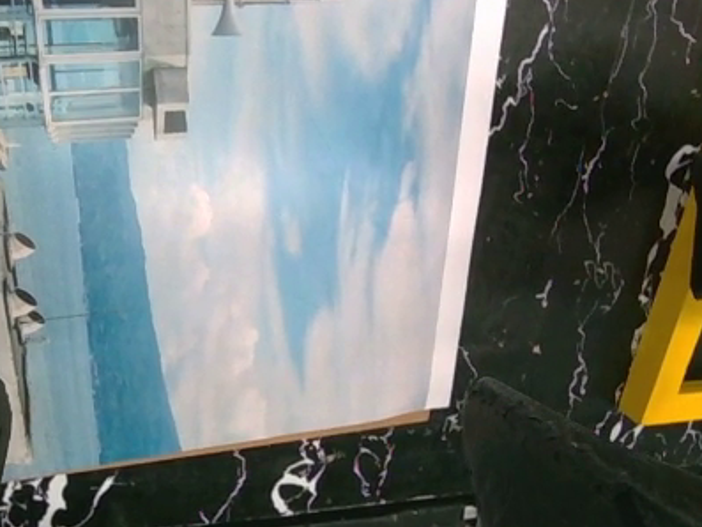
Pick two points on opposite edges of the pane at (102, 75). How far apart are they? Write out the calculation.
True size ≈ 3.4 cm
Endpoints: (51, 78), (139, 74)
Apparent size = √((139 − 51)² + (78 − 74)²) = 88 px
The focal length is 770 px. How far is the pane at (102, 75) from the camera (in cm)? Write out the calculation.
Distance = focal length × true size / apparent size = 770 × 3.4 / 88 = 29.8 cm
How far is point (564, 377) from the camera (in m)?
0.44
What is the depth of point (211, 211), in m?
0.33
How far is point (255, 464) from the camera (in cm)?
40.5
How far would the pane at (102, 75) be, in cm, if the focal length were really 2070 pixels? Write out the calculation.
Distance = focal length × true size / apparent size = 2070 × 3.4 / 88 = 80.0 cm
